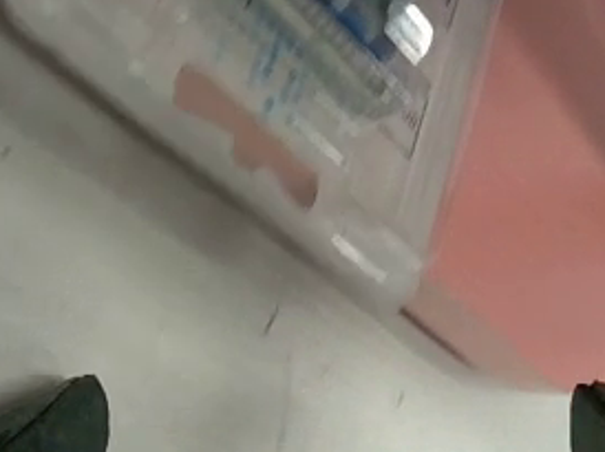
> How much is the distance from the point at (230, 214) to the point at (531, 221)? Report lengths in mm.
Approx. 87 millimeters
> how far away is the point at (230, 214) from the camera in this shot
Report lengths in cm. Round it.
Approx. 19 centimeters
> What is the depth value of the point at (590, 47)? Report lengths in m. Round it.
Approx. 0.27 meters
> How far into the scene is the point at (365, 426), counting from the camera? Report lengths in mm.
Approx. 214 millimeters
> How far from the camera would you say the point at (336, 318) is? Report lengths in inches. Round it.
Approx. 8 inches
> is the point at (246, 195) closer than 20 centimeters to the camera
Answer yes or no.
Yes
